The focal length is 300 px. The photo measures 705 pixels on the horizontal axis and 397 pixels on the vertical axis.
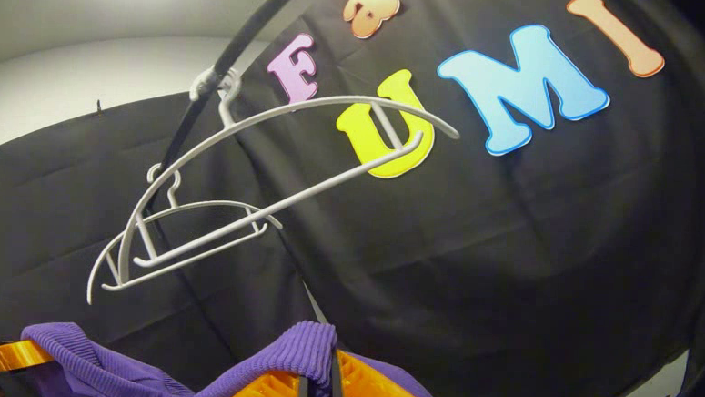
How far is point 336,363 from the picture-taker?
0.107 m

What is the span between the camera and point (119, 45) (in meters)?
1.505

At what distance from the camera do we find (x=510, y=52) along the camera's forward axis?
450 millimetres

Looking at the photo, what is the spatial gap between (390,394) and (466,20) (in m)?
0.704

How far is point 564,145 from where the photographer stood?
0.432 meters

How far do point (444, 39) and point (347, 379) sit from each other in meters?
0.680

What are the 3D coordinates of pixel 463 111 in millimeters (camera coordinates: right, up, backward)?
(231, 203, -547)

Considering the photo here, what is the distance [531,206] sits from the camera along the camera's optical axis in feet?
1.653

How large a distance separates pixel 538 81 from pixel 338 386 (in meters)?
0.601

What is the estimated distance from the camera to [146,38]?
5.521 feet

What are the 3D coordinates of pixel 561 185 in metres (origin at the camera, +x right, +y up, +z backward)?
(0.402, 0.036, -0.452)

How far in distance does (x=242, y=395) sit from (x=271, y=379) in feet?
0.057

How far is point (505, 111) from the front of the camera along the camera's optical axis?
49.1cm

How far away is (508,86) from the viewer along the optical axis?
47.4 cm
